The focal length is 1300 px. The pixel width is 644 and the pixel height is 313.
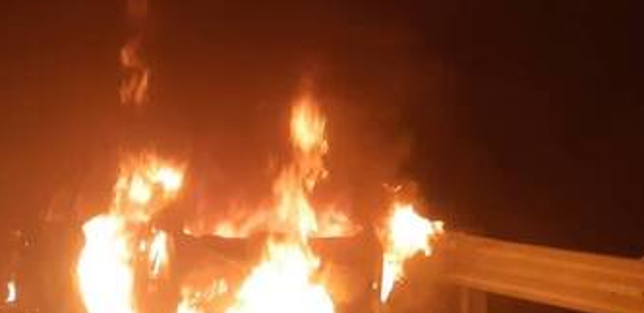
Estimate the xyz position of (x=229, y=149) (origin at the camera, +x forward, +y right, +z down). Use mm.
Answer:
(11439, -812, -62)

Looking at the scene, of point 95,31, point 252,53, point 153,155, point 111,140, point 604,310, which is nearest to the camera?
point 604,310

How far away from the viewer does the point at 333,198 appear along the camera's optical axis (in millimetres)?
10890

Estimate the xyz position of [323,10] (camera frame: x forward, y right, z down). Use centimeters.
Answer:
(1363, 1, -150)

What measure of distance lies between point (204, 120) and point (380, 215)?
7.00ft

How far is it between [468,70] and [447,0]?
111cm

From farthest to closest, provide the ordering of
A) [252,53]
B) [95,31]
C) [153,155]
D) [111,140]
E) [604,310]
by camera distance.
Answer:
[95,31] > [111,140] > [252,53] > [153,155] > [604,310]

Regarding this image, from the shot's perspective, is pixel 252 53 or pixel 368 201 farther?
pixel 252 53

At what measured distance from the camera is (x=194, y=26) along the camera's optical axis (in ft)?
43.1

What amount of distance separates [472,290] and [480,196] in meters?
6.16

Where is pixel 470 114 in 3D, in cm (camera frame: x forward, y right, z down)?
(1677, 184, -51)

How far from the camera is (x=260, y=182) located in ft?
35.6

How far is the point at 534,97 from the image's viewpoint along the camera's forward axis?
1649cm

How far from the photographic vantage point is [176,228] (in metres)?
10.1

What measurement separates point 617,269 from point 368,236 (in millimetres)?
2240

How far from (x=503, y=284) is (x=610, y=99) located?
21.8ft

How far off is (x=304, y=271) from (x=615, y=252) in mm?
5456

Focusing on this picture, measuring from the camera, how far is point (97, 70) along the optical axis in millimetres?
20236

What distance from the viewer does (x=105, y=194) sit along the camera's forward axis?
10.9 m

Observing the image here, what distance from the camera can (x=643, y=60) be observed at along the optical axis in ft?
51.4

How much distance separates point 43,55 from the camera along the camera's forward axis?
22.9 metres

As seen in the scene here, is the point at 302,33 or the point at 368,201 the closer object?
the point at 368,201

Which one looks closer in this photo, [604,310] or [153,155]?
[604,310]
